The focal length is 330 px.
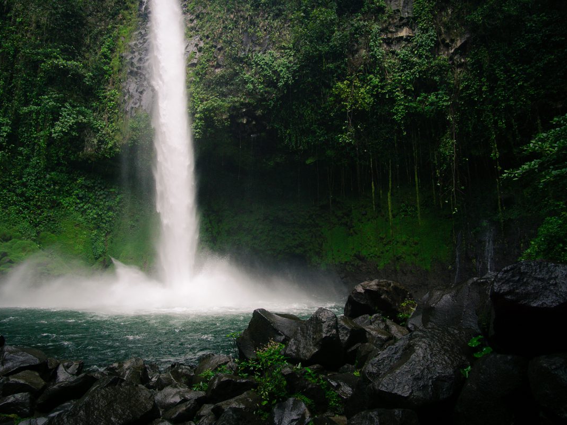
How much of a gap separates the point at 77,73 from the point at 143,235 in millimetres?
8664

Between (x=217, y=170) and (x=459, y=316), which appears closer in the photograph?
(x=459, y=316)

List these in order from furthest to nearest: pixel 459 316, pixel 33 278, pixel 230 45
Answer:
pixel 230 45, pixel 33 278, pixel 459 316

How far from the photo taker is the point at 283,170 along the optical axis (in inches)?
623

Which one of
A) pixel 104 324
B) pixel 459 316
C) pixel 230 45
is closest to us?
pixel 459 316

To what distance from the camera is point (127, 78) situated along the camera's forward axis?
660 inches

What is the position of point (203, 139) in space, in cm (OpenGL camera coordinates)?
(-363, 329, -1495)

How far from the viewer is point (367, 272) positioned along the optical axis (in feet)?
47.4

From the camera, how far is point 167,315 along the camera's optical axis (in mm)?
9877

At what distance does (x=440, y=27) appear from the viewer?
1254 cm

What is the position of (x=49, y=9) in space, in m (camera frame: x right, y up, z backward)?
(-11.94, 10.34, -16.65)

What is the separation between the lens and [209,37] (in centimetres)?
1593

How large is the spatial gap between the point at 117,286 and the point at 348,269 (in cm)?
1016

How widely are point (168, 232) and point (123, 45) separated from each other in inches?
413

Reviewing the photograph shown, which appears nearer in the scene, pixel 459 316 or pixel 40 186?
pixel 459 316

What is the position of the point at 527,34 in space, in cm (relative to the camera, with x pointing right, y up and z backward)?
(765, 560, -1080)

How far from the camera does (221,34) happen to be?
617 inches

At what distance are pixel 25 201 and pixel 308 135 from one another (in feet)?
43.4

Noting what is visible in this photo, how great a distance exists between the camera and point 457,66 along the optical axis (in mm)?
12160

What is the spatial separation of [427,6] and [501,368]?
13.8m

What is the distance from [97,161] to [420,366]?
55.7 feet

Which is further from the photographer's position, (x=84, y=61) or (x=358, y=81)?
(x=84, y=61)

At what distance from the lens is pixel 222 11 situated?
52.7 ft
